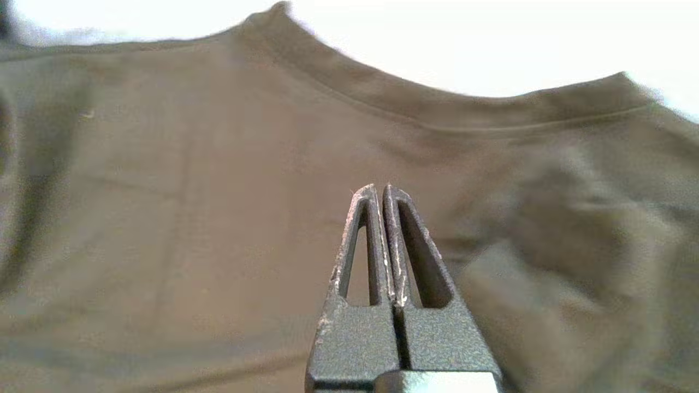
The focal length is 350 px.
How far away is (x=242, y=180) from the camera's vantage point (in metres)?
0.20

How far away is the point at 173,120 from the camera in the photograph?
0.685 feet

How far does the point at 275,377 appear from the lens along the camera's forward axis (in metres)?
0.17

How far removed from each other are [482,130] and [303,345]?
0.474ft

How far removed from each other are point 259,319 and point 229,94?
0.13 metres

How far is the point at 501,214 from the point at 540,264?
0.03m

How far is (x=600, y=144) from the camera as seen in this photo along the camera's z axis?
0.18 m

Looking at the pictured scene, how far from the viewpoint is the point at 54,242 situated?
0.661ft

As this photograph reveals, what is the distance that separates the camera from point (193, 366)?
181 millimetres

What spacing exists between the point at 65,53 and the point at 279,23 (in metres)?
0.14

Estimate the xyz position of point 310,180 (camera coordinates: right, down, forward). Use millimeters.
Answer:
(-22, -10, 194)

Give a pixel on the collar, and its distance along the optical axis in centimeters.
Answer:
(437, 111), 19.1 centimeters

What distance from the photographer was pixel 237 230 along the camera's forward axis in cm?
19.1

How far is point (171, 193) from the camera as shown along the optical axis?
201 mm

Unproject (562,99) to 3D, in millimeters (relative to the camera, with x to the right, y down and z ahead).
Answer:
(108, -51, 179)
